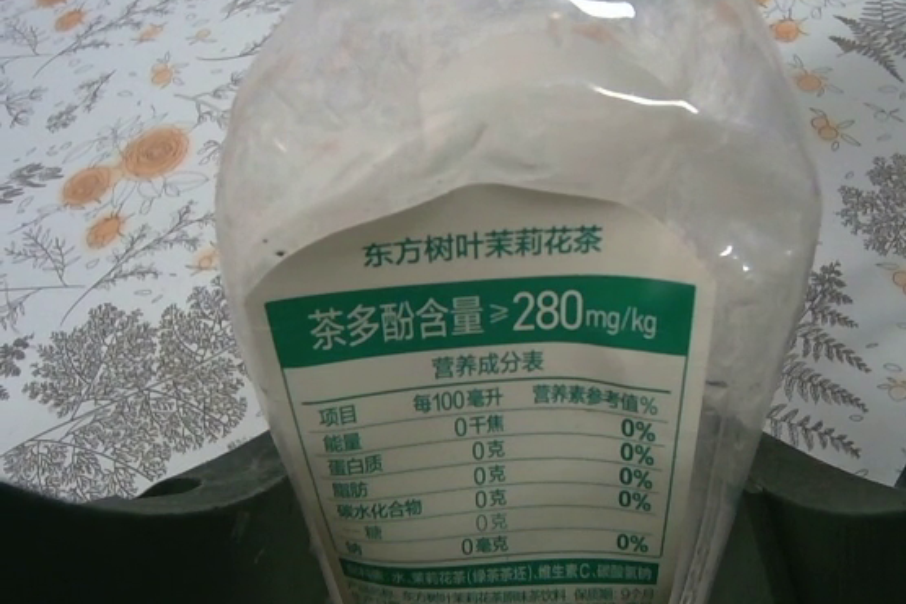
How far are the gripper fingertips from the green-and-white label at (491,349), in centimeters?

10.2 cm

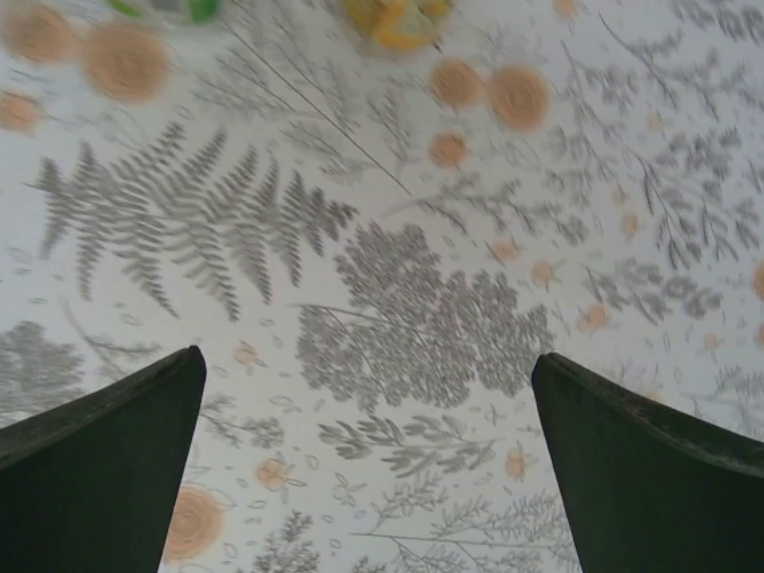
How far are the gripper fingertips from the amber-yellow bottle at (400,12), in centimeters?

17.8 cm

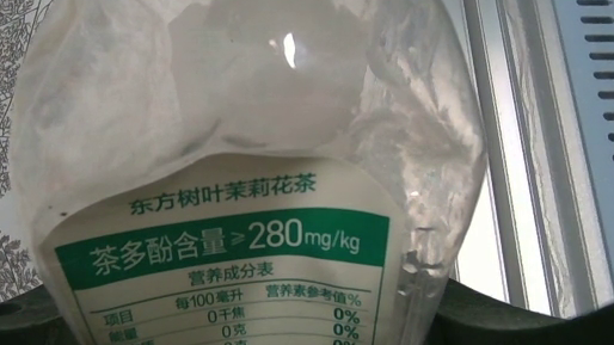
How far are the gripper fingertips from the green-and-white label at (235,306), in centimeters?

8.4 cm

